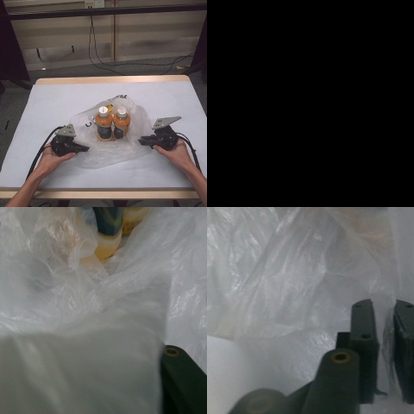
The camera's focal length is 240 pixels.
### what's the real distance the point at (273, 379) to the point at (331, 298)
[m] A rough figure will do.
0.05 m

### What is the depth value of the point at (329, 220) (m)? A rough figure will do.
0.17 m

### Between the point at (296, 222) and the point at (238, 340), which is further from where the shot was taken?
The point at (296, 222)

